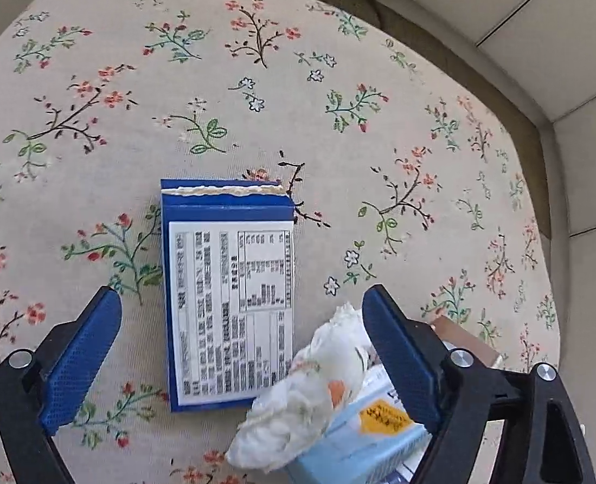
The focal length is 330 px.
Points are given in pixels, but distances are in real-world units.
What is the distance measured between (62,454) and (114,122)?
0.590 ft

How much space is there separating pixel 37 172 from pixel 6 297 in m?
0.07

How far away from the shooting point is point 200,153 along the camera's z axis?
0.525 feet

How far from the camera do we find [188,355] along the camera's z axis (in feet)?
0.42

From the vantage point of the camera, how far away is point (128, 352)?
137mm

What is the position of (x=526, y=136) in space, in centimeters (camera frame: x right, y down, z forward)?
(73.7, -29.4, 83.8)

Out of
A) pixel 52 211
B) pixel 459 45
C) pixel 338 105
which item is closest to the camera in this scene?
pixel 52 211

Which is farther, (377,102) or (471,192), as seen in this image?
(471,192)

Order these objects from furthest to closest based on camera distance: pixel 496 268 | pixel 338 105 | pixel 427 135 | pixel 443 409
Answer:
1. pixel 496 268
2. pixel 427 135
3. pixel 338 105
4. pixel 443 409

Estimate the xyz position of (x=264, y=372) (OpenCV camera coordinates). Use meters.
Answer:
(-0.013, 0.060, 0.144)

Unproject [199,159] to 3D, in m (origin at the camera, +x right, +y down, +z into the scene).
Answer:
(-0.049, -0.041, 0.159)

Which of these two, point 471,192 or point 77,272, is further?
point 471,192

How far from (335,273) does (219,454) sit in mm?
115

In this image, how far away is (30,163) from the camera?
0.418 feet

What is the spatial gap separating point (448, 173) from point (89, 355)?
24.1 centimetres

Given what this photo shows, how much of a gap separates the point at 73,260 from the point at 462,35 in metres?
0.94

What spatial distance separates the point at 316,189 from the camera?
180mm

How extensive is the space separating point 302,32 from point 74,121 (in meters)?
0.15

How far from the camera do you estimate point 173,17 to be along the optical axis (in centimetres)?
16.6

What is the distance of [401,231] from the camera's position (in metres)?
0.20

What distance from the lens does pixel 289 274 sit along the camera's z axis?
5.85 inches

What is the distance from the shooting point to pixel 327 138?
7.38 inches

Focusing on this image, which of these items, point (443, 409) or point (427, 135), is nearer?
point (443, 409)
